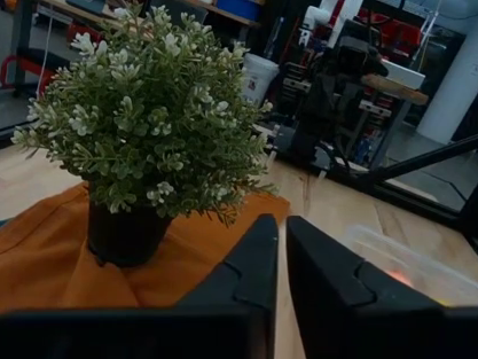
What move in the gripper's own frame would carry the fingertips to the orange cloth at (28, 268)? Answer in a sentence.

The fingertips will meet the orange cloth at (28, 268) after a gripper-frame move of 7.4 in to the left, 4.7 in down and 6.1 in forward.

